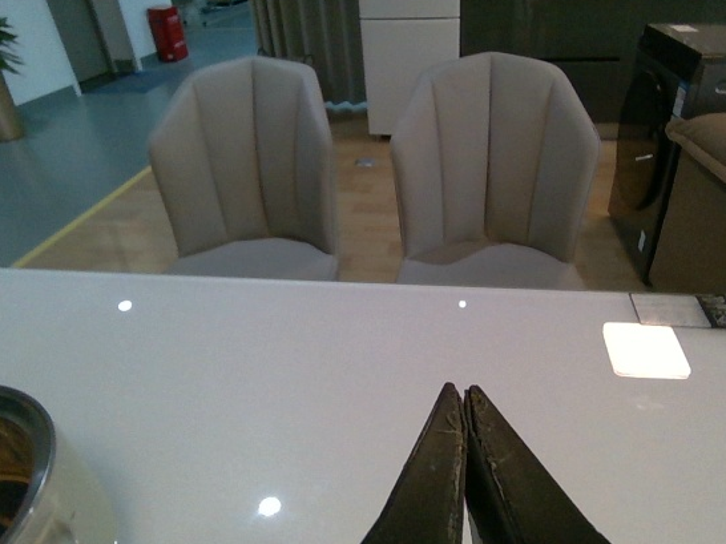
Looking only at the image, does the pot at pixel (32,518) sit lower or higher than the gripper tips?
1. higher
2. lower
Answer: 2.
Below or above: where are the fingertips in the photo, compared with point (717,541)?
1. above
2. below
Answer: 1.
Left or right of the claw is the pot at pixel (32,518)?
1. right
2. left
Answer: 2.
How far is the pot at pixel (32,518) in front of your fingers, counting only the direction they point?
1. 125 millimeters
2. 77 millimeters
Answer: 1.
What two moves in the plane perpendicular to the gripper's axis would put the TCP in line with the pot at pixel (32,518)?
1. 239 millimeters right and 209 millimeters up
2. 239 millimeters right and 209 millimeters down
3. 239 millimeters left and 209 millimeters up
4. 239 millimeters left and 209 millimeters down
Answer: 4.
